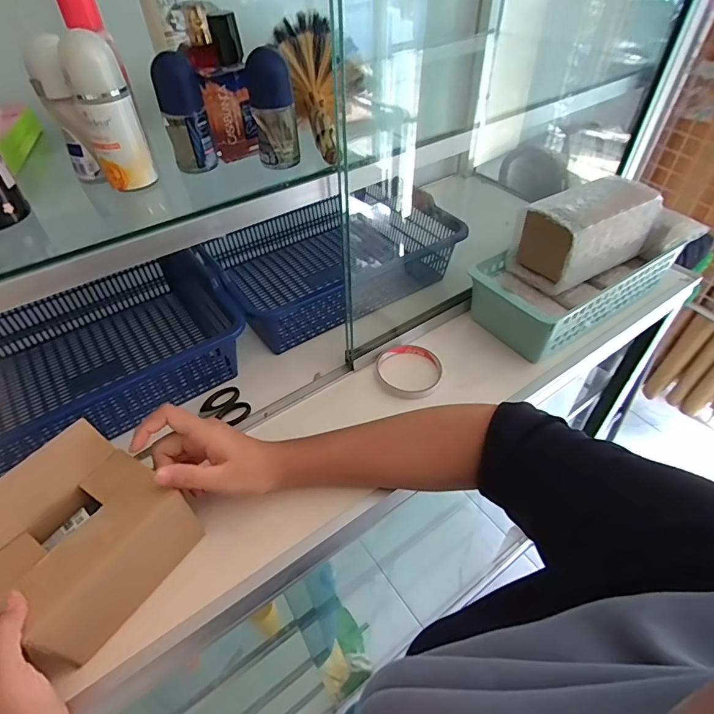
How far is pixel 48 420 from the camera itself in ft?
1.721

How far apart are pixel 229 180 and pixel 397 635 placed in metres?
1.299

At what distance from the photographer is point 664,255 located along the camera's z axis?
0.628 meters

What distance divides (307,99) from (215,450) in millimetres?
363

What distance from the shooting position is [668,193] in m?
1.766

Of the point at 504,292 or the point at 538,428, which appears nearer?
the point at 538,428

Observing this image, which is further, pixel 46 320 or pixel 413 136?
pixel 413 136

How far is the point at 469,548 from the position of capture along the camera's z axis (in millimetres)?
1261

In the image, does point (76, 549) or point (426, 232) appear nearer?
point (76, 549)

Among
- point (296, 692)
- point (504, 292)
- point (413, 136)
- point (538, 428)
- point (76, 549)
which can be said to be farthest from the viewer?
point (413, 136)

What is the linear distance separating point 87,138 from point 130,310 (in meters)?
0.338

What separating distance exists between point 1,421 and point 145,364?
165 mm

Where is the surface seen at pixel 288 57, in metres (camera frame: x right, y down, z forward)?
(-0.069, -0.301, 0.451)

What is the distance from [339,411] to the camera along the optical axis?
1.751 ft

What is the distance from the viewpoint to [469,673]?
24.5 cm

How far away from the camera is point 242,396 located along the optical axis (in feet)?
1.770

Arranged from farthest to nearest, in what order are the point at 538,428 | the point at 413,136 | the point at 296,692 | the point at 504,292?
the point at 413,136, the point at 296,692, the point at 504,292, the point at 538,428

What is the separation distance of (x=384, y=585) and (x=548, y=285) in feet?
3.607

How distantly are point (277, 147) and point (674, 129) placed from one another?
180.4 cm

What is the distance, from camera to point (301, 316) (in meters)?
0.638

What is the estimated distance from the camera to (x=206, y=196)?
42.8 centimetres

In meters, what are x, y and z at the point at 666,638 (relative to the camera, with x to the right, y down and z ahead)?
(0.134, 0.122, 0.195)

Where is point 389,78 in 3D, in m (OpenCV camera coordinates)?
(0.164, -1.420, 2.287)
